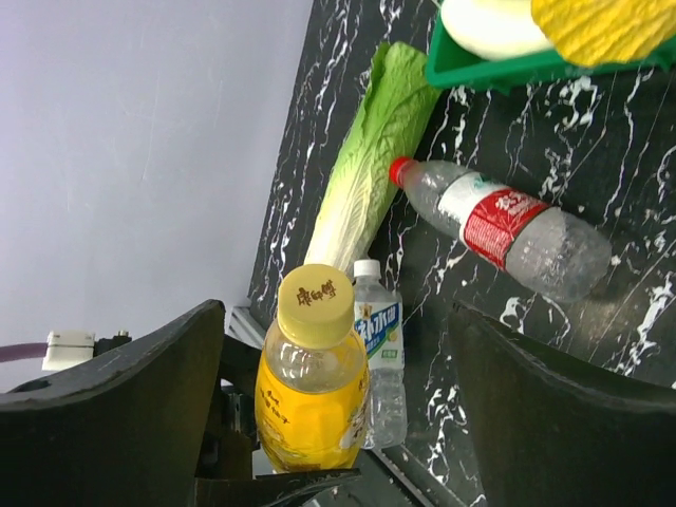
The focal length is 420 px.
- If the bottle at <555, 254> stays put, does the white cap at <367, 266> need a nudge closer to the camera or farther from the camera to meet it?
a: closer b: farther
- a
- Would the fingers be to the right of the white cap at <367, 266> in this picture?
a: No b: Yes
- a
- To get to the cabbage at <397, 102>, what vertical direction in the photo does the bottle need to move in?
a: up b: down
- a
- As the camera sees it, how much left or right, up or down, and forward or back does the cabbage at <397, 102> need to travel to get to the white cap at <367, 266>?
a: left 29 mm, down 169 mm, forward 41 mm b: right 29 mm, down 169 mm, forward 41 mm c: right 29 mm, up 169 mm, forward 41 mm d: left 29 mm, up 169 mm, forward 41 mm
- a
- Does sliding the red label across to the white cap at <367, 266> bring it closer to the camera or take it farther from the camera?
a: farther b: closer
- a
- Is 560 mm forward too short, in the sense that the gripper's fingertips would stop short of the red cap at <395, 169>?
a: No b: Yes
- a
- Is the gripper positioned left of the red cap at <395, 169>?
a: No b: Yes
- b
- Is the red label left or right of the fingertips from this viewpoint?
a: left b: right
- b
